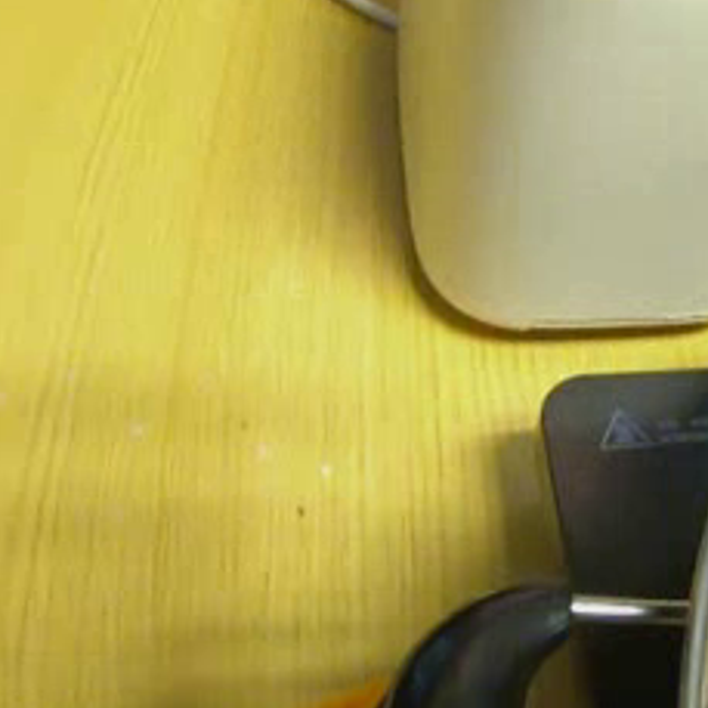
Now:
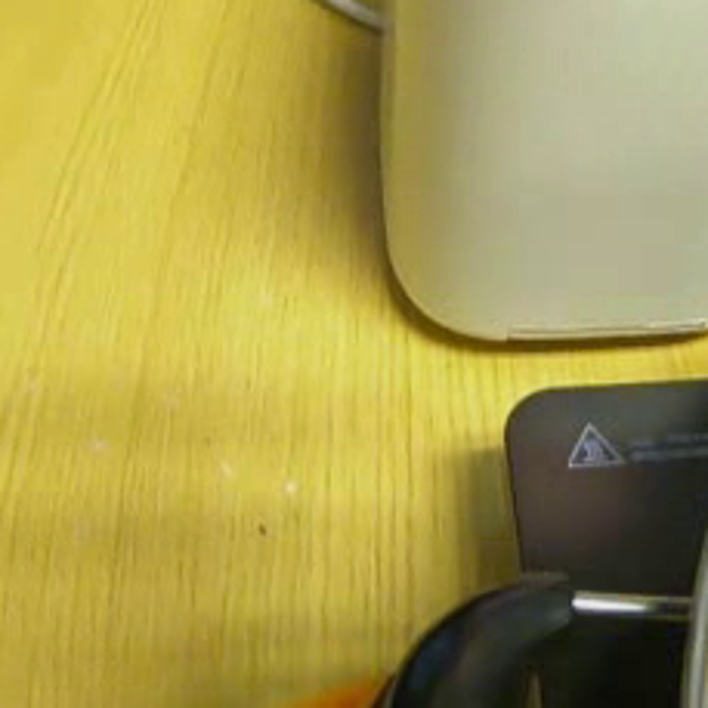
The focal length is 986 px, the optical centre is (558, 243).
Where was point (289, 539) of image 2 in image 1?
[326, 522]
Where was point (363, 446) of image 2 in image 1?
[394, 432]
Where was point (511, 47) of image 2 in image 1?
[542, 54]
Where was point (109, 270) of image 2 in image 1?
[138, 260]
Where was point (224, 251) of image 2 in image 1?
[249, 242]
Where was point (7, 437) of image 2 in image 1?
[44, 422]
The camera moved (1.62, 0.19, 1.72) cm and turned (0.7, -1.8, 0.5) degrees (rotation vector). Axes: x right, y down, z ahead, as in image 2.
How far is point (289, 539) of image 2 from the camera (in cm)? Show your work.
Same point in image 1: (326, 522)
Lens distortion: too large to triangulate
Depth ≈ 25.6 cm
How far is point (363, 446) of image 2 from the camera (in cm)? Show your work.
Same point in image 1: (394, 432)
Lens distortion: too large to triangulate
Depth ≈ 28.3 cm
